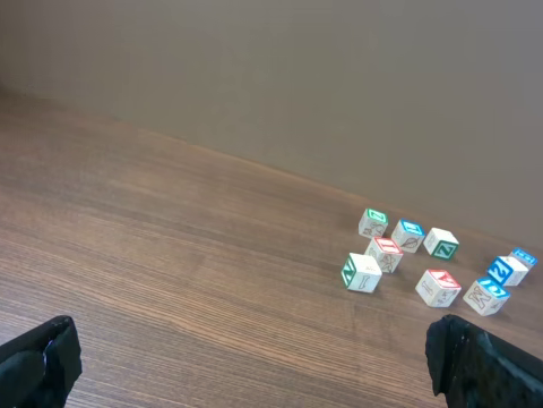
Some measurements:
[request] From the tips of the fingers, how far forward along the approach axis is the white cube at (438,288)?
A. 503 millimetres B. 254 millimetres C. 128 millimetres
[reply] B. 254 millimetres
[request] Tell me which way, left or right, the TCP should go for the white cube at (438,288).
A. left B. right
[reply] B. right
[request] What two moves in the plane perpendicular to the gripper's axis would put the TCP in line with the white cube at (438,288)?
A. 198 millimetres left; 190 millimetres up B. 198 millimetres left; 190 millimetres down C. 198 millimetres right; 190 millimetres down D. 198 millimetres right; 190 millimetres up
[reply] C. 198 millimetres right; 190 millimetres down
